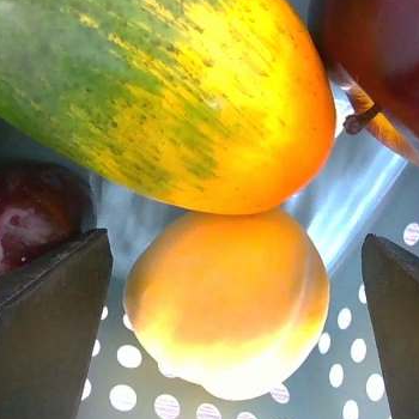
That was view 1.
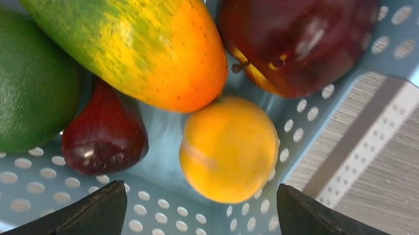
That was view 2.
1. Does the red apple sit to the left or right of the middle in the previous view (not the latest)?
left
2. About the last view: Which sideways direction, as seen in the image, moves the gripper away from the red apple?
left
